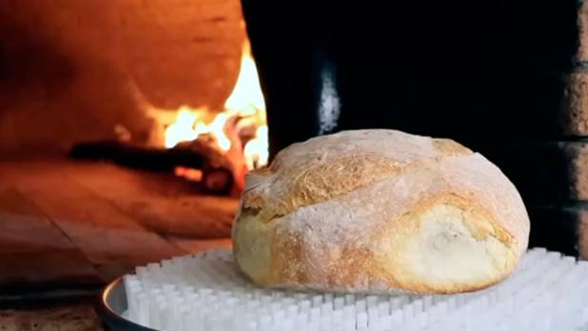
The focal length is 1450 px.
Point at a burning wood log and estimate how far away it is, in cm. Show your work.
Position in the image: (173, 158)
Edge pixels: (74, 146), (246, 169)
Apparent span = sqrt((246 - 74)^2 + (169 - 146)^2) = 174 px
Real span: about 33.9 cm
Distance = focal length * real span / apparent span = 1450 * 33.9 / 174 = 282.5 cm
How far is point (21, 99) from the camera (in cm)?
335.4
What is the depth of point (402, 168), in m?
1.210
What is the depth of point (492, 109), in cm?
168.8
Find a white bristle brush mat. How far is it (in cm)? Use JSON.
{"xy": [372, 318], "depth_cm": 113.9}
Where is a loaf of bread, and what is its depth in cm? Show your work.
Position in the image: (379, 216)
Edge pixels: (235, 219), (528, 219)
Apparent span = 528 - 235 = 293 px
Real span: about 24.2 cm
Distance = focal length * real span / apparent span = 1450 * 24.2 / 293 = 119.8 cm
